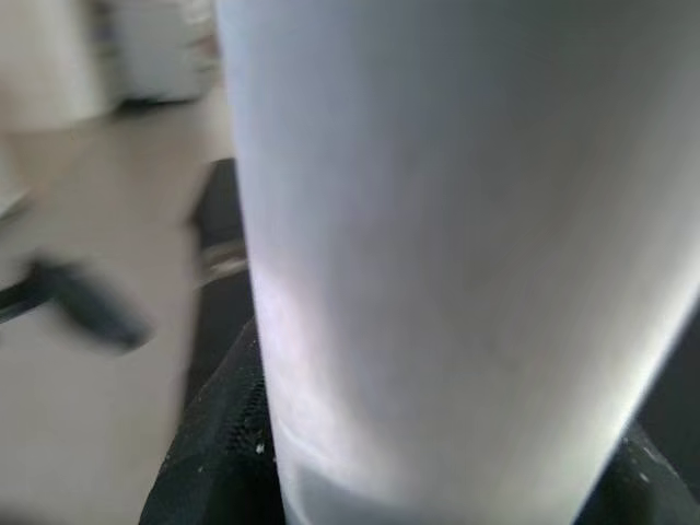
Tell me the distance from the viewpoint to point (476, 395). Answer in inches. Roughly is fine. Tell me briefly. The distance between the lens and point (476, 395) is 2 in.
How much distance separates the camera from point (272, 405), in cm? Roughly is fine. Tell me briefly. The distance from the camera to point (272, 405) is 6 cm.
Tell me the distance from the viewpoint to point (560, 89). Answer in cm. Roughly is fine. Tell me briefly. In this image, the depth of point (560, 89) is roughly 4 cm.
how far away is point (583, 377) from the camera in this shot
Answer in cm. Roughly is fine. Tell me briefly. Point (583, 377) is at a depth of 5 cm.
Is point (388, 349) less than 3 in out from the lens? Yes
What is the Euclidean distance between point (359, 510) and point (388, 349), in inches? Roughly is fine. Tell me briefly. The estimated distance from point (388, 349) to point (359, 510) is 1 in.
